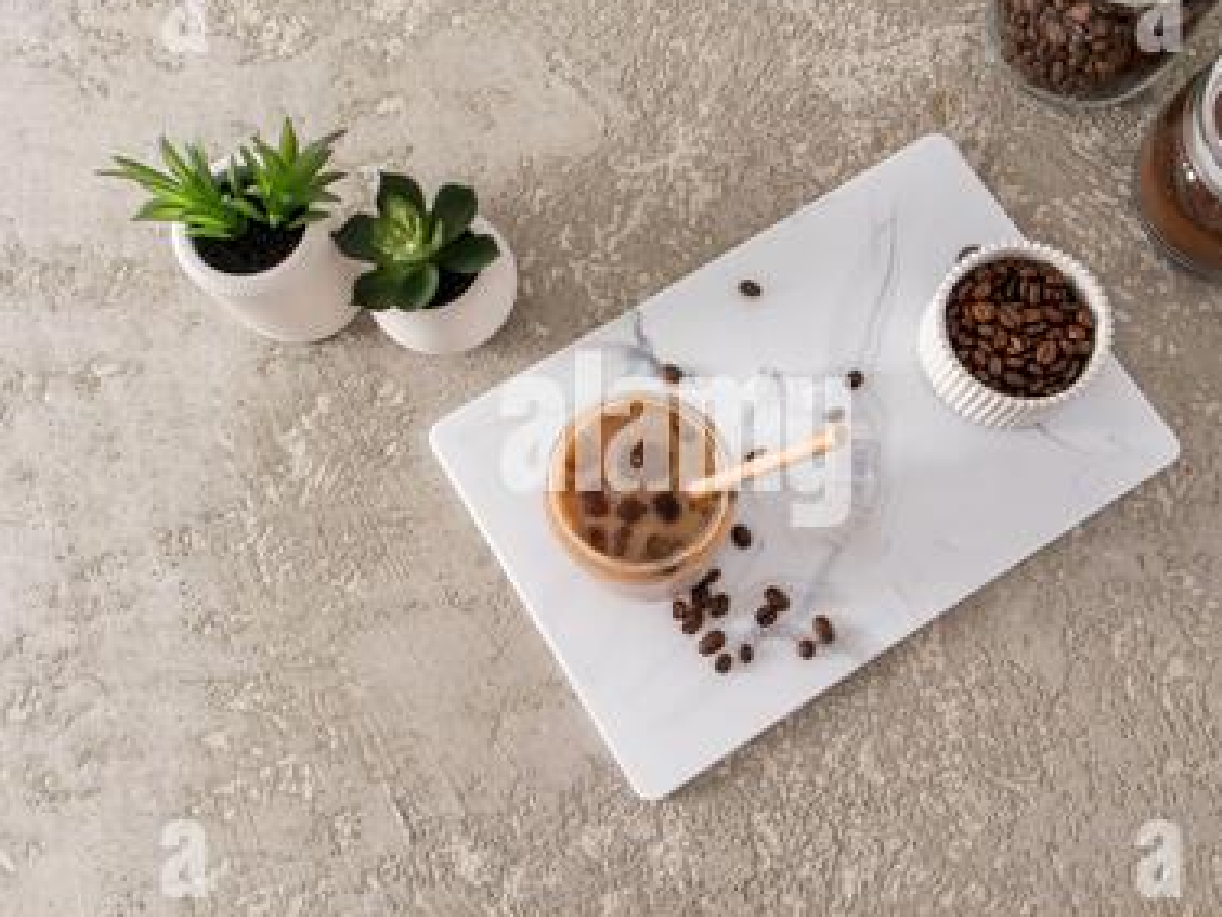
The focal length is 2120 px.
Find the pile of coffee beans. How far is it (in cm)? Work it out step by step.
Pixel: (765, 619)
Endpoints: (671, 612), (836, 638)
Span in the image = sqrt((836 - 671)^2 + (638 - 612)^2) = 167 px
Actual span ≈ 7.2 cm
Depth = focal length * actual span / span in the image = 2120 * 7.2 / 167 = 91.4 cm
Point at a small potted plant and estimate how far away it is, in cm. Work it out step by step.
Pixel: (255, 232)
Endpoints: (160, 144), (349, 320)
Span in the image = sqrt((349 - 160)^2 + (320 - 144)^2) = 258 px
Actual span ≈ 10.8 cm
Depth = focal length * actual span / span in the image = 2120 * 10.8 / 258 = 88.7 cm
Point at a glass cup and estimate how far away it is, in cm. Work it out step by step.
Pixel: (638, 495)
Endpoints: (625, 398), (654, 596)
Span in the image = sqrt((654 - 625)^2 + (596 - 398)^2) = 200 px
Actual span ≈ 8.5 cm
Depth = focal length * actual span / span in the image = 2120 * 8.5 / 200 = 90.1 cm
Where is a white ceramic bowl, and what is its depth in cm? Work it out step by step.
Pixel: (970, 385)
Endpoints: (940, 398), (1096, 278)
Span in the image = sqrt((1096 - 940)^2 + (398 - 278)^2) = 197 px
Actual span ≈ 8.5 cm
Depth = focal length * actual span / span in the image = 2120 * 8.5 / 197 = 91.5 cm
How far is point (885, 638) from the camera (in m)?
0.920
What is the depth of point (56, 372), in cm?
96.8
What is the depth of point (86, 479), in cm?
95.8
